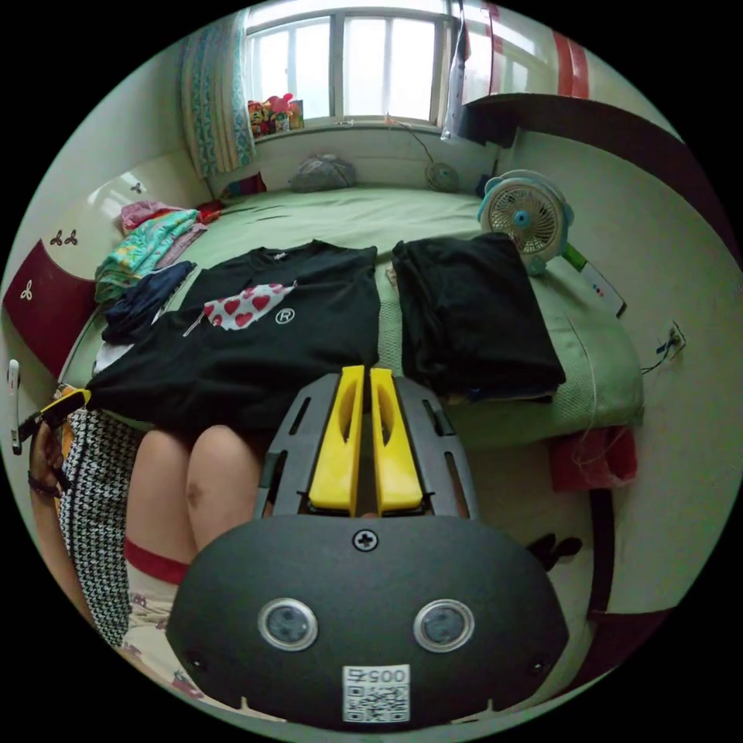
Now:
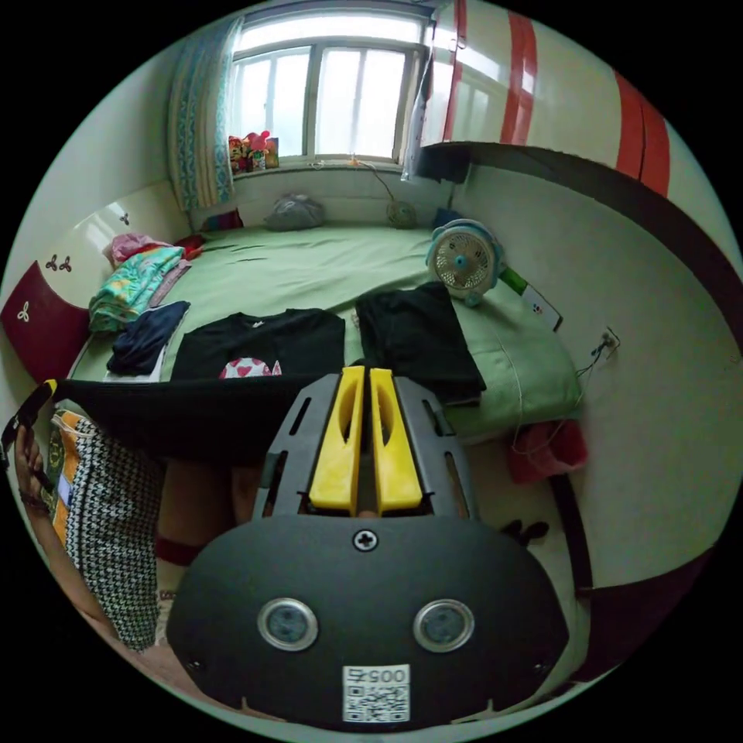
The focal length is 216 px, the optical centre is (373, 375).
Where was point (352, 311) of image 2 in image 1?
[387, 265]
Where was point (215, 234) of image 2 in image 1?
[236, 199]
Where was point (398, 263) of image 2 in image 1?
[443, 221]
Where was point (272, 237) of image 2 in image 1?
[296, 197]
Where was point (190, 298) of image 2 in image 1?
[198, 258]
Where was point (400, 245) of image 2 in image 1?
[443, 206]
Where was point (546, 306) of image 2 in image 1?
[608, 289]
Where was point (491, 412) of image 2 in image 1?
[562, 412]
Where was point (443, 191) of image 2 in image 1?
[487, 155]
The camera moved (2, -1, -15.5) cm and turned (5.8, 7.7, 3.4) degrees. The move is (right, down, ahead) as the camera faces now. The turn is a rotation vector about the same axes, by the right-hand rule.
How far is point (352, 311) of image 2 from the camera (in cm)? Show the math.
In image 1: (387, 265)
Lens distortion: too large to triangulate
Estimated depth ≈ 66.1 cm
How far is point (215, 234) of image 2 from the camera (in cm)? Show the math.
In image 1: (236, 199)
Lens distortion: too large to triangulate
Estimated depth ≈ 118.6 cm
